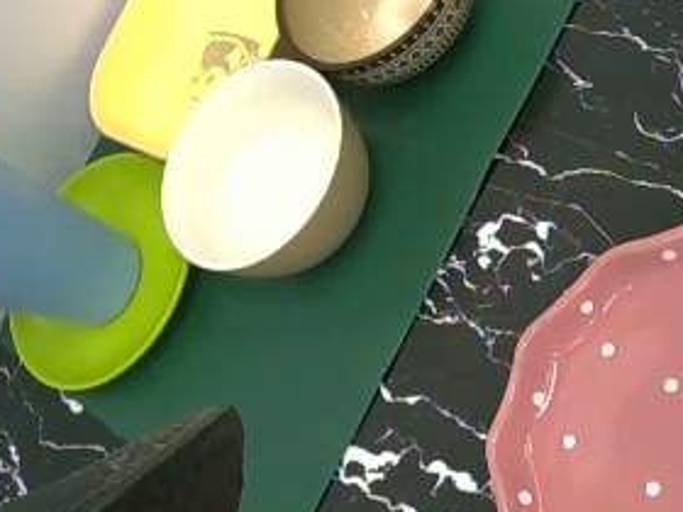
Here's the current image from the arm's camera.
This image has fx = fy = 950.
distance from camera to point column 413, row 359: 48.0 cm.
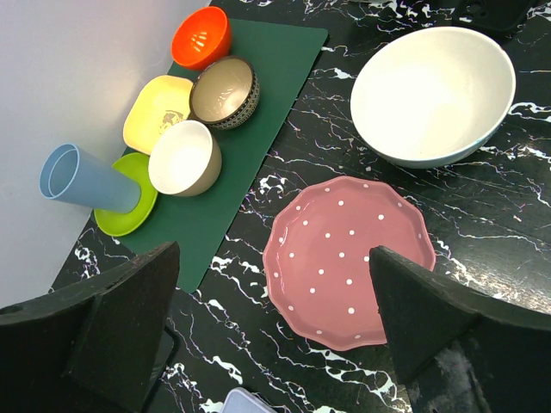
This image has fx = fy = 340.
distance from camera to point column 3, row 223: 52.1 cm.
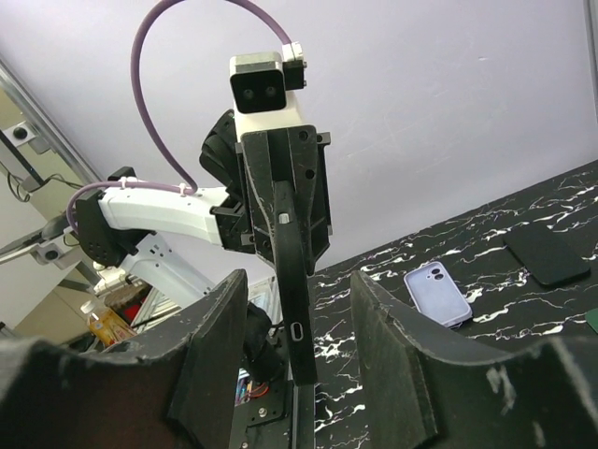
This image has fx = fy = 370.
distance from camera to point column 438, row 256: 71.8 cm.
